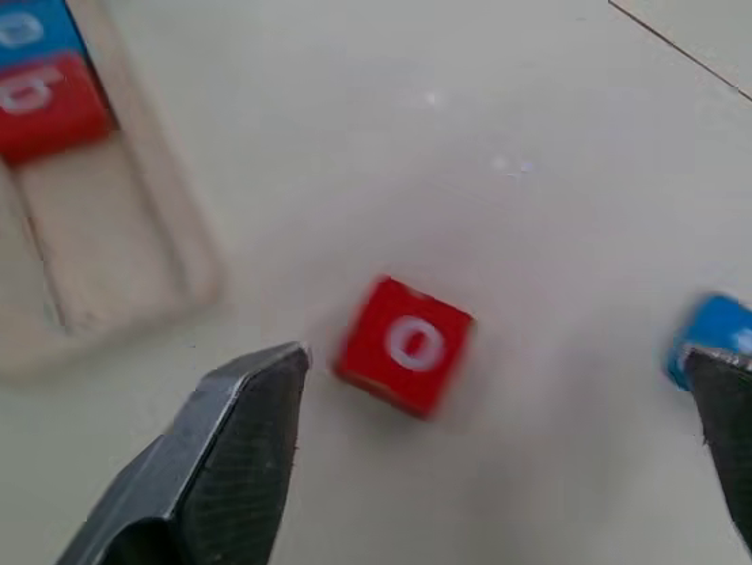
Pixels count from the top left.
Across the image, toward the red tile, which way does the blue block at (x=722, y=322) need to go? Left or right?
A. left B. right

A

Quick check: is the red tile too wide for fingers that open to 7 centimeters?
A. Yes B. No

B

